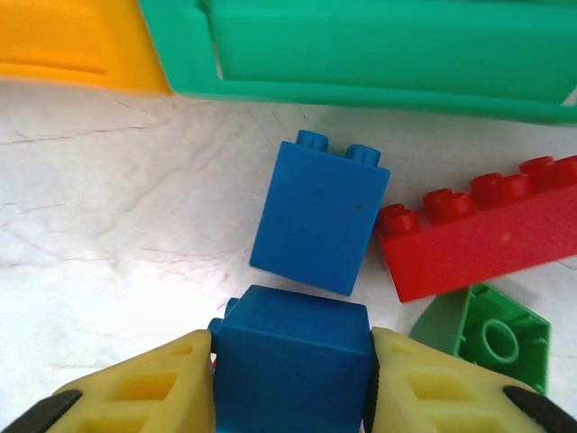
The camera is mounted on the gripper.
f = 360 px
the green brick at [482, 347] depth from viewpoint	4 inches
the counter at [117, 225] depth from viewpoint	6 inches
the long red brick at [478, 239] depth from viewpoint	4 inches
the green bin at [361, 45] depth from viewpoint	3 inches
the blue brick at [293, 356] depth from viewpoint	3 inches
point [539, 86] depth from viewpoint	3 inches
